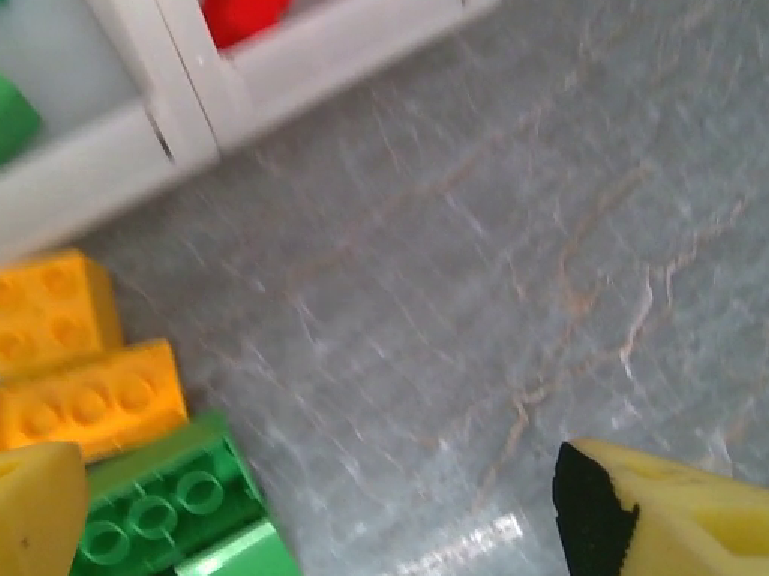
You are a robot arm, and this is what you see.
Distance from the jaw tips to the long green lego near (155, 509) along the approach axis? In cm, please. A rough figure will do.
Along the gripper's pointing direction, the long green lego near (155, 509) lies ahead of the fingertips by 6 centimetres.
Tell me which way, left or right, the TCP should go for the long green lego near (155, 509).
With the gripper as reference, the long green lego near (155, 509) sits to the left.
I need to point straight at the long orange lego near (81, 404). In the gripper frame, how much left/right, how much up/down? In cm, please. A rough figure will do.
The in-plane displacement from the gripper axis to the long orange lego near (81, 404) amounts to 8 centimetres left and 6 centimetres down.
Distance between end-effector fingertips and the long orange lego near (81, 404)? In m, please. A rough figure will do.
The Euclidean distance from the gripper fingertips to the long orange lego near (81, 404) is 0.13 metres.
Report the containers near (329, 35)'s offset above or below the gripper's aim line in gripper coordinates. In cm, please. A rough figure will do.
For the arm to point straight at the containers near (329, 35), its up/down shift in gripper coordinates is 5 centimetres up.
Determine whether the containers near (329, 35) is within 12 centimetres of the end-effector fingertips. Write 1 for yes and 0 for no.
0
